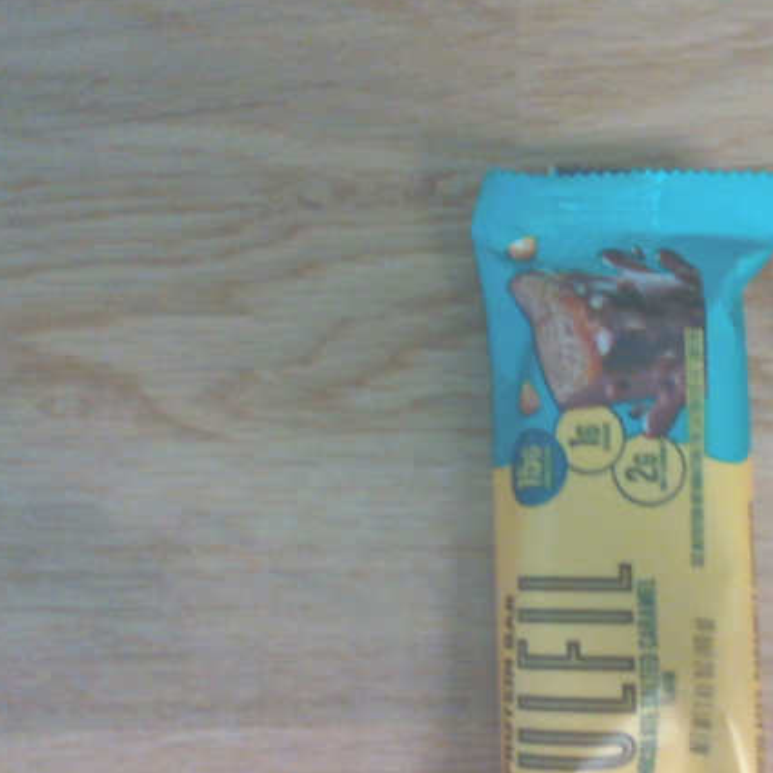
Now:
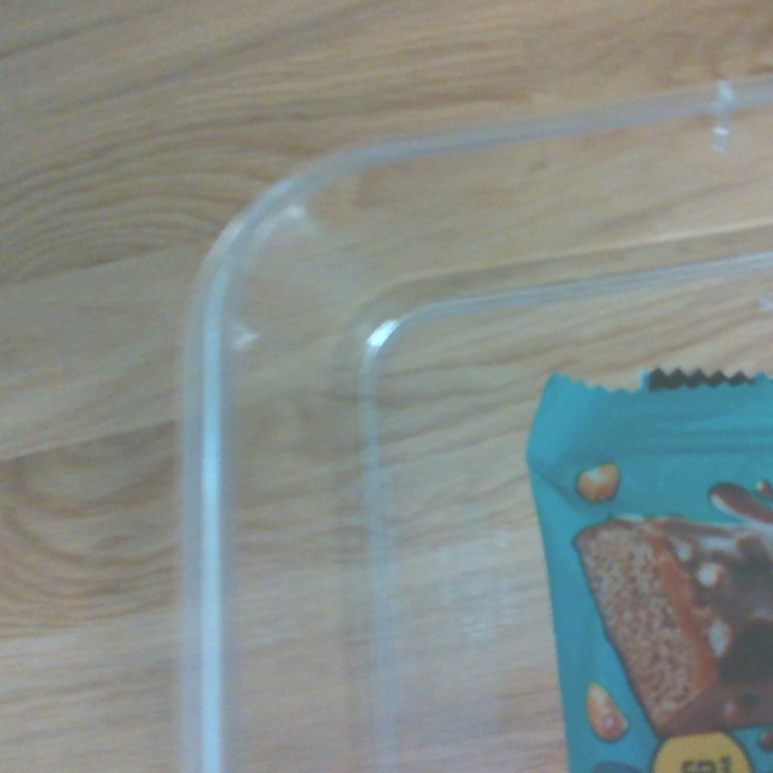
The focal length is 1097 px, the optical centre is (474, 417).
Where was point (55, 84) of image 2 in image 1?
out of view
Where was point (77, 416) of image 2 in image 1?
out of view
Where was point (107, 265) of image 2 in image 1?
out of view
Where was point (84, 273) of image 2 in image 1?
out of view
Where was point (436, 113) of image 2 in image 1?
out of view
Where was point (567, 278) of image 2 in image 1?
out of view
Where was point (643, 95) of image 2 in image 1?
out of view
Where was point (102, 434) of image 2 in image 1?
out of view
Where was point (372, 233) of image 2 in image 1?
out of view
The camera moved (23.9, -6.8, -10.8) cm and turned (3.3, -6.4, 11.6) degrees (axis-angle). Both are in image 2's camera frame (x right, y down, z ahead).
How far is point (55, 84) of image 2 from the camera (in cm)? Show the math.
In image 1: out of view, so can't triangulate
Depth ≈ 32.9 cm
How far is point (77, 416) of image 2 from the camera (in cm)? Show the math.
In image 1: out of view, so can't triangulate
Depth ≈ 31.2 cm
